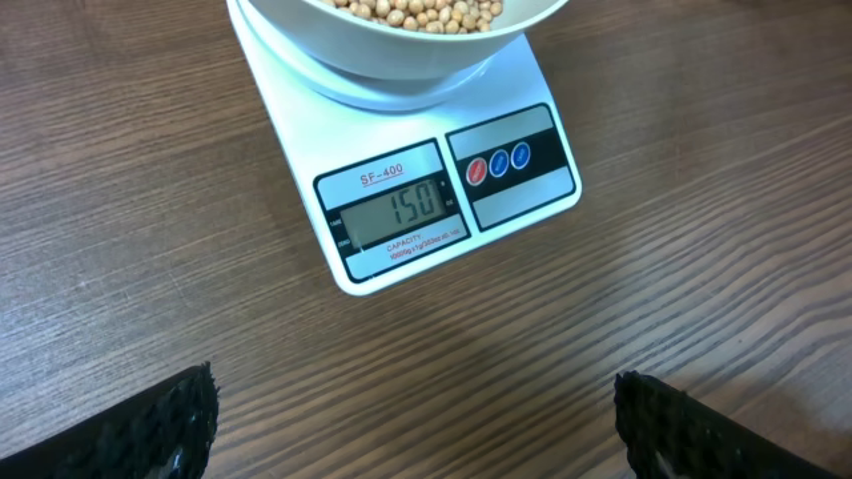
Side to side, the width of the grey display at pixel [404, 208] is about 0.8 in.
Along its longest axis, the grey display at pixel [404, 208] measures 2.0 in.
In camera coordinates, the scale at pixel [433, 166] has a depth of 8.8 in.
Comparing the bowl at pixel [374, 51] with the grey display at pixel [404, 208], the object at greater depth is the grey display.
